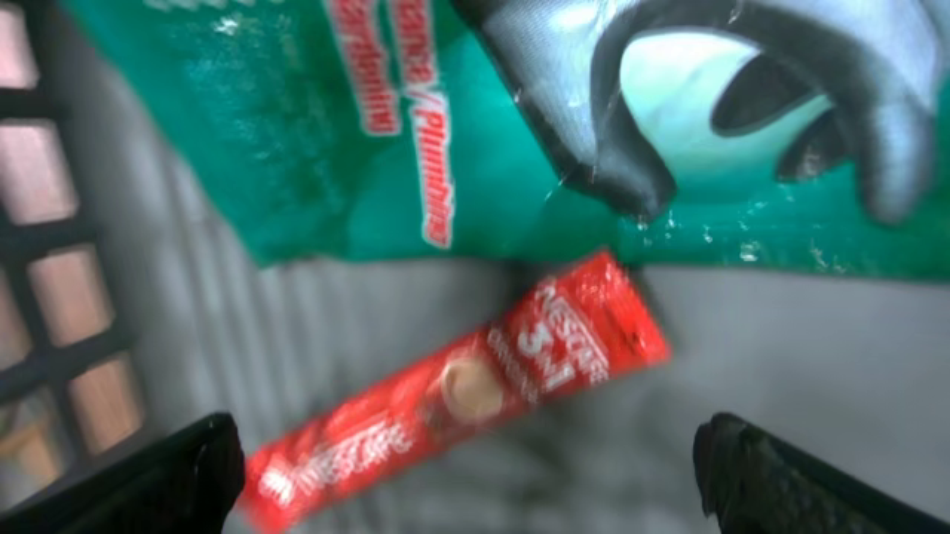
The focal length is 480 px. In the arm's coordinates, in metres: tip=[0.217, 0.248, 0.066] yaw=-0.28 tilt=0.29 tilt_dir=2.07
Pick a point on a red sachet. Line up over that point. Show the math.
Red sachet: at (579, 335)
Spot straight below the gripper: (502, 358)
Gap right in the picture ≈ 0.020 m
Gap up in the picture ≈ 0.009 m
Picture right, in the arm's axes = (cos(yaw), sin(yaw)) = (cos(-0.28), sin(-0.28)) = (0.961, -0.276)
Picture up, in the arm's axes = (-sin(yaw), cos(yaw)) = (0.276, 0.961)
Move = gap right * picture right + gap up * picture up = 0.020 * (0.961, -0.276) + 0.009 * (0.276, 0.961) = (0.022, 0.003) m
Target = tip + move = (0.217, 0.248) + (0.022, 0.003) = (0.239, 0.251) m
Distance to move = sqrt(0.022^2 + 0.003^2) = 0.022 m
Lined up already (within 0.02 m)? 0.022 >= 0.02, so no
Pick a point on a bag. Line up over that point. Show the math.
Bag: at (674, 131)
Spot straight below the gripper: (502, 358)
Gap right in the picture ≈ 0.037 m
Gap up in the picture ≈ 0.060 m
Picture right, in the arm's axes = (cos(yaw), sin(yaw)) = (cos(-0.28), sin(-0.28)) = (0.961, -0.276)
Picture up, in the arm's axes = (-sin(yaw), cos(yaw)) = (0.276, 0.961)
Move = gap right * picture right + gap up * picture up = 0.037 * (0.961, -0.276) + 0.060 * (0.276, 0.961) = (0.052, 0.047) m
Target = tip + move = (0.217, 0.248) + (0.052, 0.047) = (0.269, 0.295) m
Distance to move = sqrt(0.052^2 + 0.047^2) = 0.070 m
Lined up already (within 0.02 m)? 0.070 >= 0.02, so no
